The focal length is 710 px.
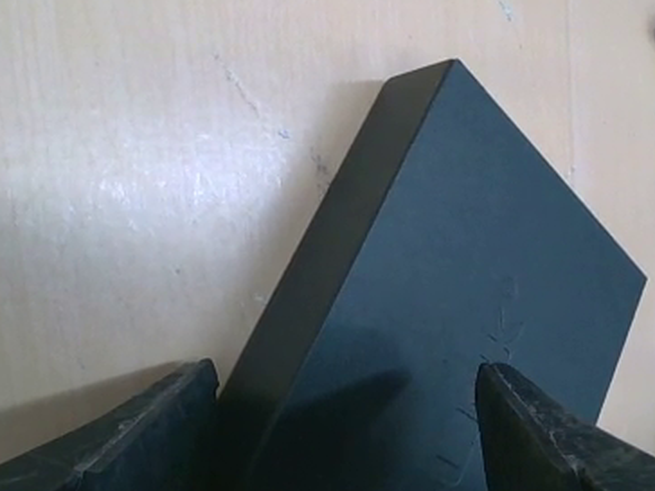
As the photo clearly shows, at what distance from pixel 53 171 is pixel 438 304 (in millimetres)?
82

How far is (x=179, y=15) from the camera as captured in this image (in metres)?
0.15

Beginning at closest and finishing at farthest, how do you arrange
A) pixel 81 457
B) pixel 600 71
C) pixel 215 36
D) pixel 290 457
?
pixel 81 457
pixel 290 457
pixel 215 36
pixel 600 71

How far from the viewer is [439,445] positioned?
0.505 ft

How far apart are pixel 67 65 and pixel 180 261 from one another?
4.3 cm

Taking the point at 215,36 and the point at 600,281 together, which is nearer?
the point at 215,36

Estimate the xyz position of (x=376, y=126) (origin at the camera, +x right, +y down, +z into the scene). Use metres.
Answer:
(0.012, -0.028, 0.169)

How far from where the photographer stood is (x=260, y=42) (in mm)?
162

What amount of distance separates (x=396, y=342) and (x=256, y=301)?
0.03 meters

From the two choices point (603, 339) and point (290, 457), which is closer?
point (290, 457)

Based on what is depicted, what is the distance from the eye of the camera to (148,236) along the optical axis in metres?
0.15

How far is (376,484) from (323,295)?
41 mm

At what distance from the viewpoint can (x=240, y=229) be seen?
0.519ft

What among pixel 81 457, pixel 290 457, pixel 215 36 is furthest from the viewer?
pixel 215 36

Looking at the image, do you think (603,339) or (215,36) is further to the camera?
(603,339)

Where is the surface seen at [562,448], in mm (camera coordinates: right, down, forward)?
(31, 27, 90)

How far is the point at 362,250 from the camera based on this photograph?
14.2 cm

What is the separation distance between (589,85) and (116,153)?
161 mm

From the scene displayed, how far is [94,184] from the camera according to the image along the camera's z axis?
0.461 feet

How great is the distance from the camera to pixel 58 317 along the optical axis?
0.14 m

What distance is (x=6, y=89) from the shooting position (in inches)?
5.19

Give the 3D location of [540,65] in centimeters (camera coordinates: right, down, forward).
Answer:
(6.6, -5.6, 21.8)
